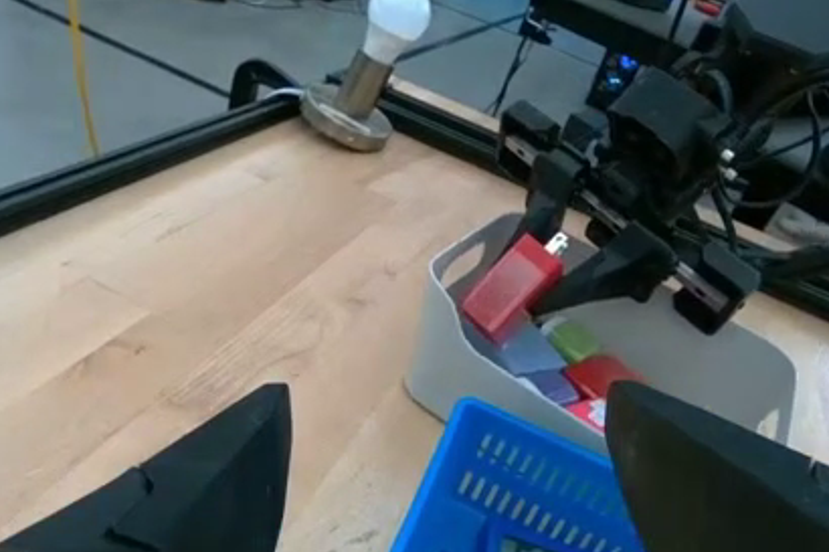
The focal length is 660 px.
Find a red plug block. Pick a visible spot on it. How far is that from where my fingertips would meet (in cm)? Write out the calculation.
Where the fingertips would meet: at (446, 404), depth: about 11.0 cm
Red plug block: at (526, 271), depth: about 36.6 cm
Ahead = object depth - fingertip depth = 36.6 - 11.0 = 25.6 cm
Right of the fingertips: about 6.9 cm
Down from the fingertips: about -2.9 cm
Total distance = sqrt(ahead^2 + right^2 + down^2) = sqrt(25.6^2 + 6.9^2 + (-2.9)^2) = 26.7 cm
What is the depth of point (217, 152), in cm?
56.9
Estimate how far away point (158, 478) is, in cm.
7.2
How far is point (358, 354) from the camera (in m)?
0.402
